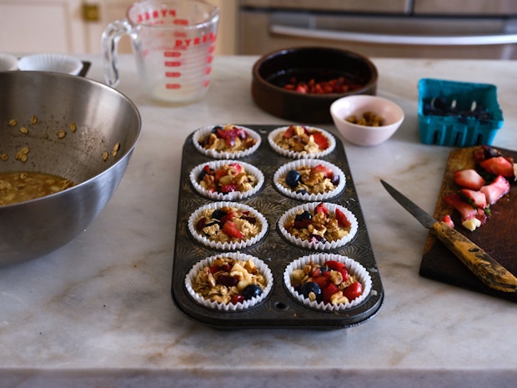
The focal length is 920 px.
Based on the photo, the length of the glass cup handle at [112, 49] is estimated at 8 cm.
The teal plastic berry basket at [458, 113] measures 10 cm across.
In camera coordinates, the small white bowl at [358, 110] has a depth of 111 cm.
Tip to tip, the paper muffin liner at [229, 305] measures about 8 cm.
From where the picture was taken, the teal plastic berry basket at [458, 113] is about 109 cm away.
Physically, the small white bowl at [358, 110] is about 8 cm in length.
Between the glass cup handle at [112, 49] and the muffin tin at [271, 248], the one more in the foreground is the muffin tin.
